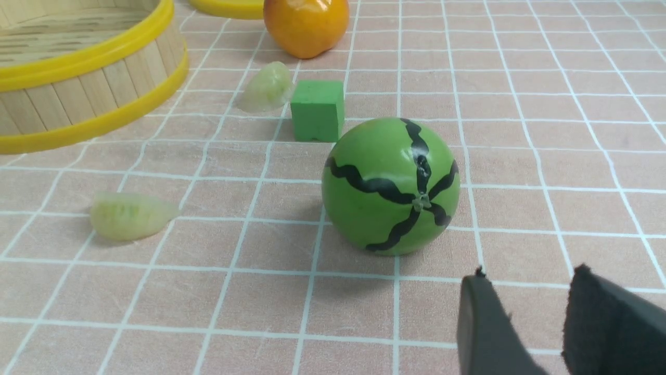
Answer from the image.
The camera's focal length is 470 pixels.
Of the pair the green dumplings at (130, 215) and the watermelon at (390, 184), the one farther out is the green dumplings.
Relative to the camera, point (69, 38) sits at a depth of 46 cm.
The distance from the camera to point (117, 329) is 26 cm.
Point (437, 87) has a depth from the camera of 42 cm.
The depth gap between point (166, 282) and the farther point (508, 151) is 7 cm.
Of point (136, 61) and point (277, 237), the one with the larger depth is point (136, 61).
